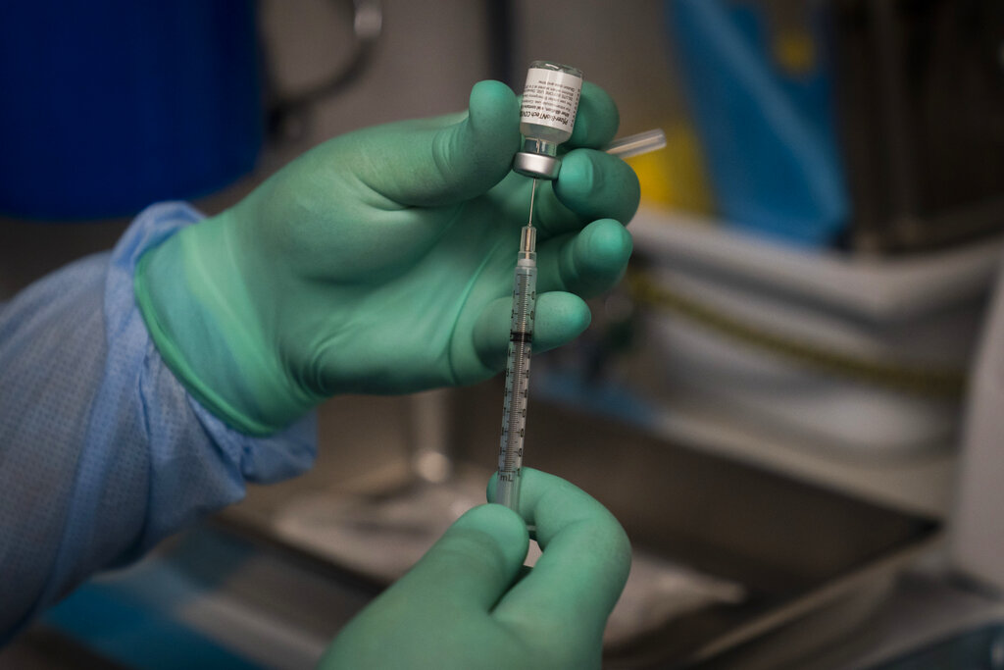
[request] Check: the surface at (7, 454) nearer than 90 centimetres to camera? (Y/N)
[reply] Y
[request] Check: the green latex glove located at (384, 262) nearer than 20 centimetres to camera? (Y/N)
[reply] N
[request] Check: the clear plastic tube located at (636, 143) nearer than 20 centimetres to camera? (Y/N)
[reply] N
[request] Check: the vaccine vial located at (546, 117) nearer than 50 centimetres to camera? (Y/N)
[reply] Y
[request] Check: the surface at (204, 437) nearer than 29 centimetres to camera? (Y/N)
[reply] N
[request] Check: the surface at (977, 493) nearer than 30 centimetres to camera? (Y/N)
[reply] N
